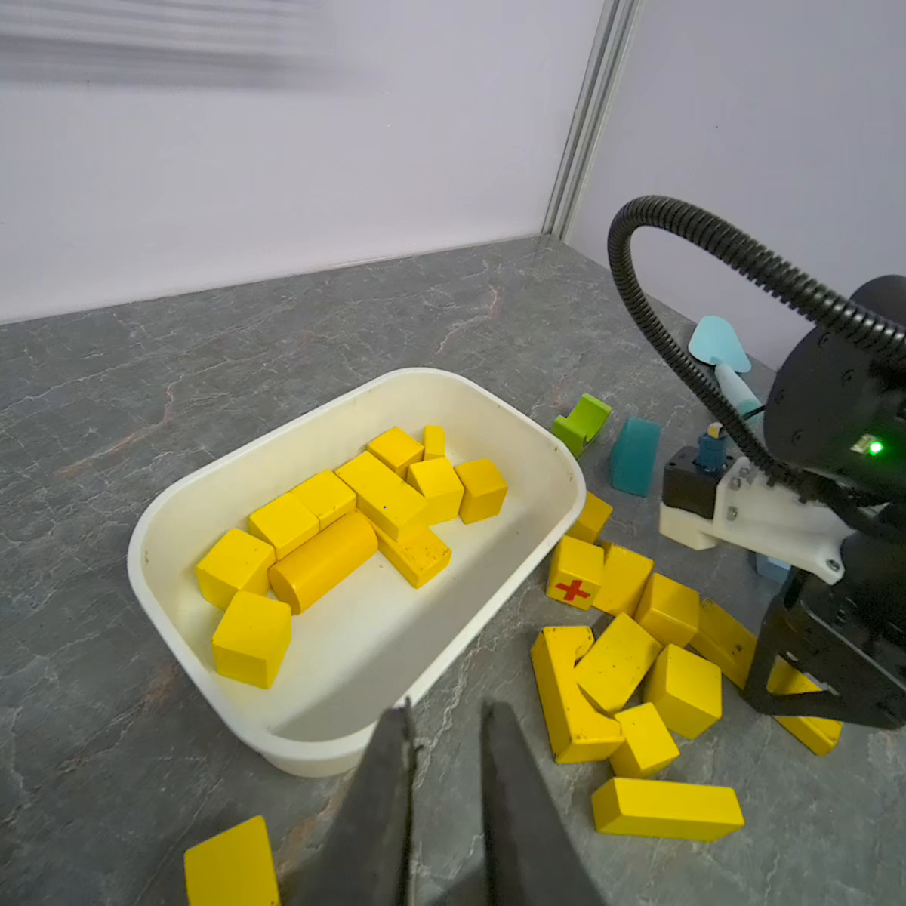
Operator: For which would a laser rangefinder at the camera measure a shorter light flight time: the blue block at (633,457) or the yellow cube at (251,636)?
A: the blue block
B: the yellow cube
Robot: B
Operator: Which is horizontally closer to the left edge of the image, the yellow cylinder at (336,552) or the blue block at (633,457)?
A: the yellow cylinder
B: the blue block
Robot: A
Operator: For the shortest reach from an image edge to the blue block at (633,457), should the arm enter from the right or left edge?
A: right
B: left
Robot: A
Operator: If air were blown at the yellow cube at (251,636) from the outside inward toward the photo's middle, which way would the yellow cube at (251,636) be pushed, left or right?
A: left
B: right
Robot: B
